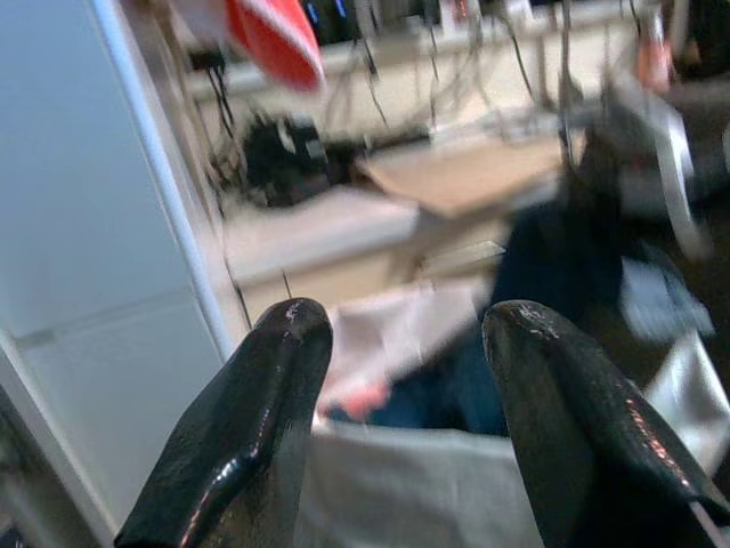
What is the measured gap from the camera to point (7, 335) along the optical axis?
285mm

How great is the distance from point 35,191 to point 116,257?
2.24 inches

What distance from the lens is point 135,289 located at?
304 mm

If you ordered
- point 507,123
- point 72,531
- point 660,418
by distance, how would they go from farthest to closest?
point 507,123
point 72,531
point 660,418

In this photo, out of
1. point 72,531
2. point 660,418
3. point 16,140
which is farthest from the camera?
point 72,531

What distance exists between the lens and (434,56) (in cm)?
93.7

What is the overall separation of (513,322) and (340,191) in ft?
2.29

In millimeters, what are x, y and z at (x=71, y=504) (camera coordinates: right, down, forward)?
(-215, 164, 333)

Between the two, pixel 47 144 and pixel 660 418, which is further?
pixel 47 144

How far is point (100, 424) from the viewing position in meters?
0.33

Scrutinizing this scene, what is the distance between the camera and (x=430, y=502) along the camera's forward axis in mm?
312

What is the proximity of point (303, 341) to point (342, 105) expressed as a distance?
3.001 feet

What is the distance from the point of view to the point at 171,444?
0.06 meters

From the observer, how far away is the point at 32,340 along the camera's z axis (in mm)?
292

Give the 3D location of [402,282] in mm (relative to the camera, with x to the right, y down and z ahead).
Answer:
(47, 7, 634)

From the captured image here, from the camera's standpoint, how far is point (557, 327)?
0.263 ft

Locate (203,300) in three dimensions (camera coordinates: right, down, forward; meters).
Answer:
(-0.115, 0.016, 0.322)

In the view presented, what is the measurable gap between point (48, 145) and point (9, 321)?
0.11 metres

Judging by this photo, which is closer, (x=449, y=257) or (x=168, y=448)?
(x=168, y=448)

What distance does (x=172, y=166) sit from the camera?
0.31 m

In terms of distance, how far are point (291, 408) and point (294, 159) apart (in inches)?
31.92

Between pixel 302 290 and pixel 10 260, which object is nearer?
pixel 10 260

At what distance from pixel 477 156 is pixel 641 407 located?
2.551 ft
